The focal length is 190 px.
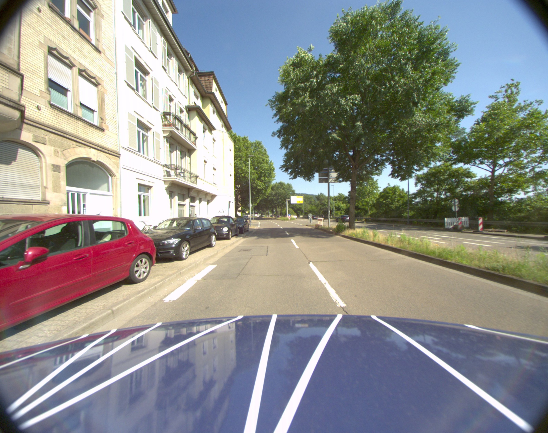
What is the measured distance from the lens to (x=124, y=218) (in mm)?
9842

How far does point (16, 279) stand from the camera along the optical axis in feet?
7.32

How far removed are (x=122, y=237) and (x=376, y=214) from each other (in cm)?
4119

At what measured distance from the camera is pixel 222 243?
11.1 meters

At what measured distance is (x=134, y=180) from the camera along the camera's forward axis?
1056 cm

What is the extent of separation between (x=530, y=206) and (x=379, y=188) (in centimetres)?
2739

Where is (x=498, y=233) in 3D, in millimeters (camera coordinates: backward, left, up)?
(-15596, -18103, -1180)

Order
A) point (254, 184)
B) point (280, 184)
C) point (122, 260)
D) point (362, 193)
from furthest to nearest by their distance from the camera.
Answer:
point (280, 184), point (254, 184), point (362, 193), point (122, 260)

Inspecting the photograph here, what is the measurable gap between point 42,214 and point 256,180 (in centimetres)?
4048

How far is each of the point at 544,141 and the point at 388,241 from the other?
16740 millimetres

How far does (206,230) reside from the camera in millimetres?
8510

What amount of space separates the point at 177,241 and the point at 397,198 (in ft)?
115

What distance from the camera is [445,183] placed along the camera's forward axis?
26087 millimetres

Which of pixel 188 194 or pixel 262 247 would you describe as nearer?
pixel 262 247

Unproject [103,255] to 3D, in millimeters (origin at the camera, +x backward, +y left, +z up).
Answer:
(-3391, 3021, -650)

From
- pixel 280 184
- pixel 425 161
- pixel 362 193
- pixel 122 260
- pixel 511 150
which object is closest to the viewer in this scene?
pixel 122 260

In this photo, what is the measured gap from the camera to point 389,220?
3308 cm

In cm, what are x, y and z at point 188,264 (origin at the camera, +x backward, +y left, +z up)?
(-651, 294, -154)

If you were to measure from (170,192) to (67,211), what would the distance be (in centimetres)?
717

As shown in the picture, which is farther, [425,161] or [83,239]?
[425,161]

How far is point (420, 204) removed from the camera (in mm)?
28249

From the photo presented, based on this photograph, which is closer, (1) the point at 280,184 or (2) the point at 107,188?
(2) the point at 107,188

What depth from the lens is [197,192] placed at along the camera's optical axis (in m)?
18.9
